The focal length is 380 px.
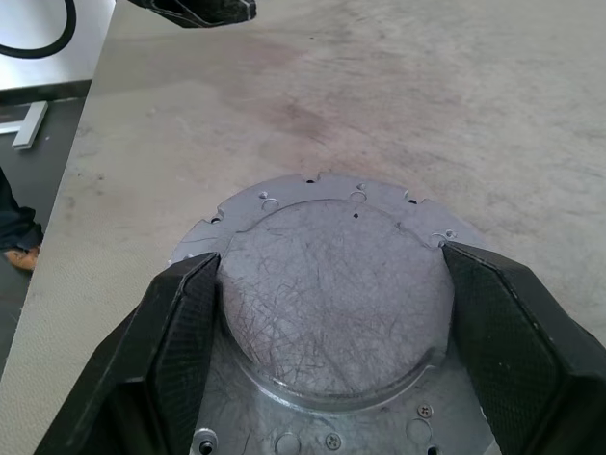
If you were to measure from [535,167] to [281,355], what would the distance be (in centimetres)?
14.8

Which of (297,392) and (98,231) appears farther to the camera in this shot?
(98,231)

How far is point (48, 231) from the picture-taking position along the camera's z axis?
6.37 inches

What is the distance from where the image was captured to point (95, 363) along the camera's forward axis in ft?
0.199

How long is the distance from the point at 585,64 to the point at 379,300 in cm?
22.4

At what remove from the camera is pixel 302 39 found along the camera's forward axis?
0.849ft

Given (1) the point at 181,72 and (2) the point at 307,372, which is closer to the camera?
(2) the point at 307,372

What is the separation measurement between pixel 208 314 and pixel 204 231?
2.9 centimetres

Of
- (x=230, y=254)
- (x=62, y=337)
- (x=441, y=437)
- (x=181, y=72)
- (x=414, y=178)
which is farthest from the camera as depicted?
(x=181, y=72)

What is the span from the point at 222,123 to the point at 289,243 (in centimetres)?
12.4

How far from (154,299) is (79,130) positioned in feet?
0.585

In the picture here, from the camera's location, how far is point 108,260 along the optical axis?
0.151m

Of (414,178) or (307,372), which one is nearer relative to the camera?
(307,372)

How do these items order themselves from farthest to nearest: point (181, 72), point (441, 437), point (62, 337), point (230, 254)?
point (181, 72), point (62, 337), point (230, 254), point (441, 437)

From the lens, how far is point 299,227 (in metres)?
0.107

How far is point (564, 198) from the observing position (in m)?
0.156

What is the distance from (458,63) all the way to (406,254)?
0.177 meters

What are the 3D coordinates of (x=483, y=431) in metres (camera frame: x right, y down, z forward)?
(0.038, 0.043, 0.079)

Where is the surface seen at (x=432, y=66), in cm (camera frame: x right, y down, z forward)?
(7.7, -9.6, 22.5)

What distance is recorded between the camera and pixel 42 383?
0.121m

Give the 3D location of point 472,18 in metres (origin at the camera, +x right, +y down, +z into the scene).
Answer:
(0.119, -0.146, 0.264)

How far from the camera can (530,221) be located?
15.0 centimetres

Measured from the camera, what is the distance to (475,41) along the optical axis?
0.242 m
